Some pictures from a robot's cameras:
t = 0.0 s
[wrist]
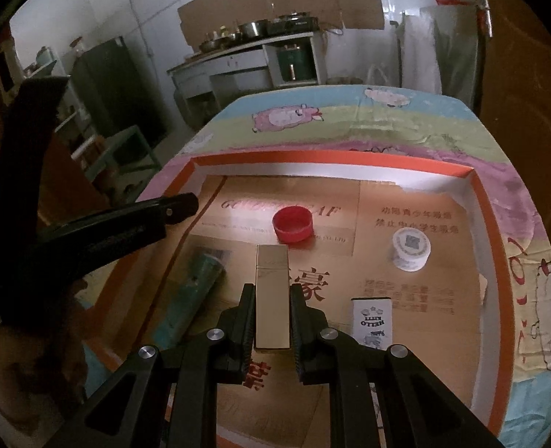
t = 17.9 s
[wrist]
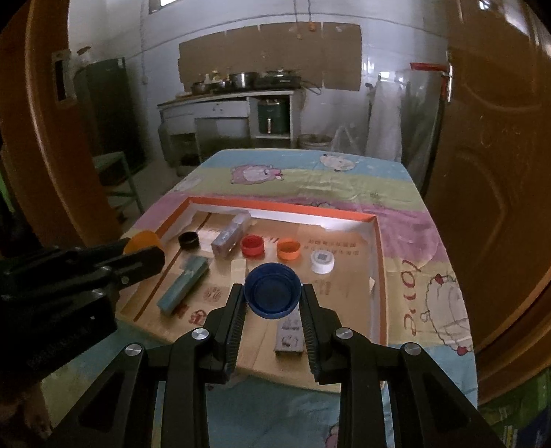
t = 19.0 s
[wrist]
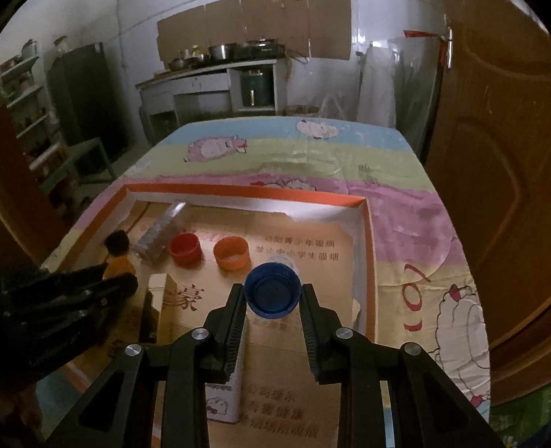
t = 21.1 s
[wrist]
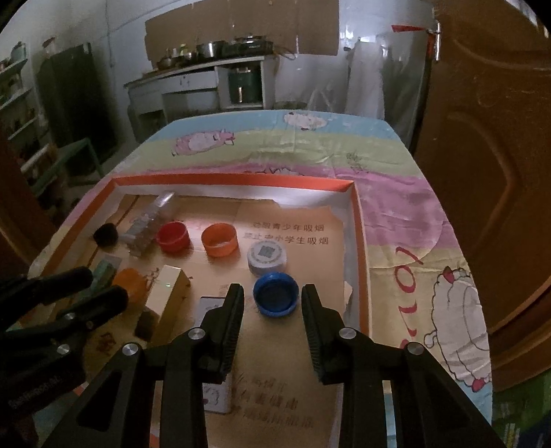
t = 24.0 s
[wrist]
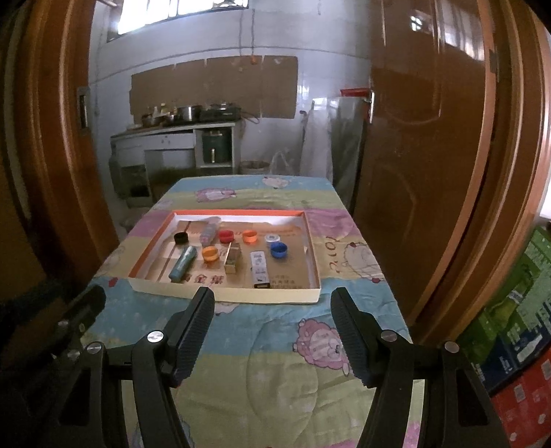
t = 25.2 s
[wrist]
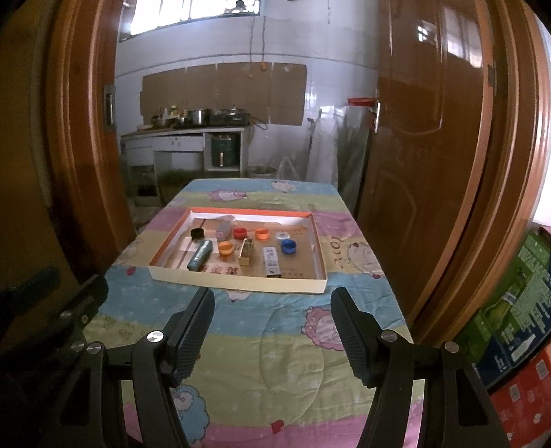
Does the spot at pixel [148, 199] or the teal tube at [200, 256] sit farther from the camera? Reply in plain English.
The spot at pixel [148, 199] sits farther back.
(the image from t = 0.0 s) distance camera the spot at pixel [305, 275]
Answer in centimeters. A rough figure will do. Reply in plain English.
Estimated at 15 centimetres.
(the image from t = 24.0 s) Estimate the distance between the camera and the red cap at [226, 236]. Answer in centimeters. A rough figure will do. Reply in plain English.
43 centimetres from the camera.
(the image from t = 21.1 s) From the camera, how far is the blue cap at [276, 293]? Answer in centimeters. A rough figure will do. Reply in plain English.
Looks like 15 centimetres.
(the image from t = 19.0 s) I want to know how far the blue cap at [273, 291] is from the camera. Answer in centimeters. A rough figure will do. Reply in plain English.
Close to 11 centimetres.
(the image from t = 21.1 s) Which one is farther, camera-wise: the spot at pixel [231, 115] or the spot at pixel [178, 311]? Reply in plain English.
Probably the spot at pixel [231, 115].
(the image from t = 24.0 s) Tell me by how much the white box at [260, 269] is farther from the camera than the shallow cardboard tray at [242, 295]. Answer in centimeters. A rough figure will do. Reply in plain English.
5 centimetres.
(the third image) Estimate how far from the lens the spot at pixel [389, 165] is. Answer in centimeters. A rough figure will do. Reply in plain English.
That's 31 centimetres.
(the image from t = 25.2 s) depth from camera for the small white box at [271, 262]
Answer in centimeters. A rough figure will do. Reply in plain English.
It's about 39 centimetres away.
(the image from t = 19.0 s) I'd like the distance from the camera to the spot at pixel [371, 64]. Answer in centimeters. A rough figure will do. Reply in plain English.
Approximately 91 centimetres.
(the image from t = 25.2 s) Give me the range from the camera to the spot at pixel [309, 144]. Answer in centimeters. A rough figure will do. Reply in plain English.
Somewhere near 216 centimetres.
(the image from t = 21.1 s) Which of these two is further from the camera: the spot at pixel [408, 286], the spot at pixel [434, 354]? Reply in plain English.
The spot at pixel [408, 286] is further away.
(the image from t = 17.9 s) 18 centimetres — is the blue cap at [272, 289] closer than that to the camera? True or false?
true
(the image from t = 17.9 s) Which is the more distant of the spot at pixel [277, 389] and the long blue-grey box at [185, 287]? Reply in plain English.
It's the long blue-grey box at [185, 287].
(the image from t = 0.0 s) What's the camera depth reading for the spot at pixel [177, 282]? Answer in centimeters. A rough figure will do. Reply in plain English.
Its depth is about 17 centimetres.
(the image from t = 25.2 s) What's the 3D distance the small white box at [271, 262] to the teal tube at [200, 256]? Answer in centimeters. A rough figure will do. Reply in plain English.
Close to 13 centimetres.
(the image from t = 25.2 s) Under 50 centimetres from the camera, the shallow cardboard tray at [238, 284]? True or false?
true
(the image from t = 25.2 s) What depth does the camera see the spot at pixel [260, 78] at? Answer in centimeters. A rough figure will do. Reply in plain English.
Approximately 190 centimetres.
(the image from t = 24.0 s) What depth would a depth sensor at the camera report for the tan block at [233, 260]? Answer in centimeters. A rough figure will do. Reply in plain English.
The camera is 36 centimetres from the tan block at [233, 260].
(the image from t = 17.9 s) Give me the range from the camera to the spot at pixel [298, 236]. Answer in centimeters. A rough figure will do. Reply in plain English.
Estimated at 31 centimetres.
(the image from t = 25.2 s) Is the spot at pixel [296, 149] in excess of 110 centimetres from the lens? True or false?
true
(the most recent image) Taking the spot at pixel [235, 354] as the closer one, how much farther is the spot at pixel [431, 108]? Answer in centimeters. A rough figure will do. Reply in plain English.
28 centimetres.
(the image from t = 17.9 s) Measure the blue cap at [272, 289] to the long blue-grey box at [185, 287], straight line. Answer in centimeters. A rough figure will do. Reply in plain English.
Close to 16 centimetres.
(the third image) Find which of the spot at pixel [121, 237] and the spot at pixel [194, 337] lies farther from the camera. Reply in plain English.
The farther one is the spot at pixel [121, 237].
